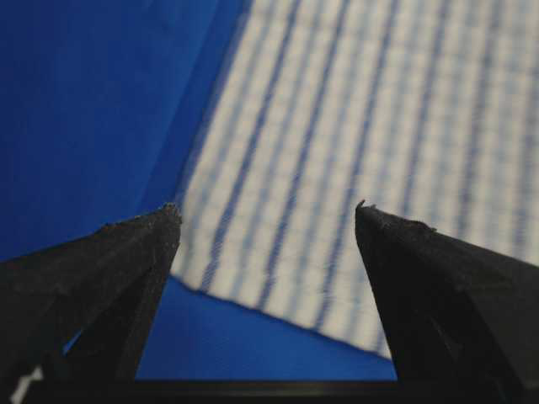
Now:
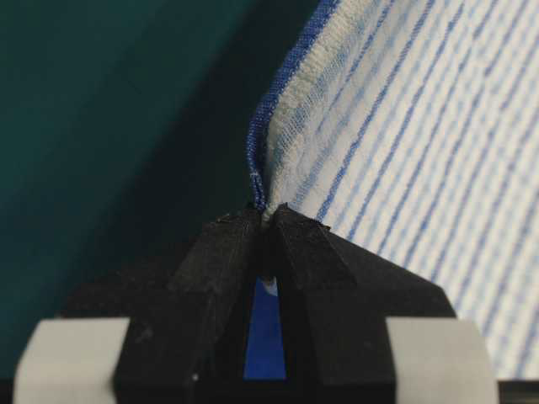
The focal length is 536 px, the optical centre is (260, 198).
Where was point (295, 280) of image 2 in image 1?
on the gripper
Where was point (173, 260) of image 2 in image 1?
on the gripper
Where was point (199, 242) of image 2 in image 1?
on the gripper
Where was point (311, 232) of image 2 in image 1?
on the gripper
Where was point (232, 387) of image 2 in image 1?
on the gripper
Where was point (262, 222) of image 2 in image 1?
on the gripper
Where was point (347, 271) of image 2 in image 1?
on the gripper
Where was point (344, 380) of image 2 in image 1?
on the gripper
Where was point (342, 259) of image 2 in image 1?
on the gripper
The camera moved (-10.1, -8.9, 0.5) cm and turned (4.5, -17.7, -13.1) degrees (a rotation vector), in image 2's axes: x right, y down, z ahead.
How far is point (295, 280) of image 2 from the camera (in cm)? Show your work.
In image 1: it moves with the camera, so can't triangulate
Depth by eye ≈ 10.3 cm
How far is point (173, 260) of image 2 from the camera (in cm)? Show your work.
In image 1: it moves with the camera, so can't triangulate
Depth by eye ≈ 10.6 cm
